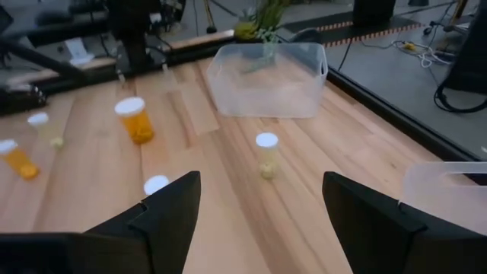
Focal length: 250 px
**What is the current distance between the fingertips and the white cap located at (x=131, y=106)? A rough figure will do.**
~0.33 m

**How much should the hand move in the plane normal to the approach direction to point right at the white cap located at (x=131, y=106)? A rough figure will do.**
left 0.18 m; down 0.03 m

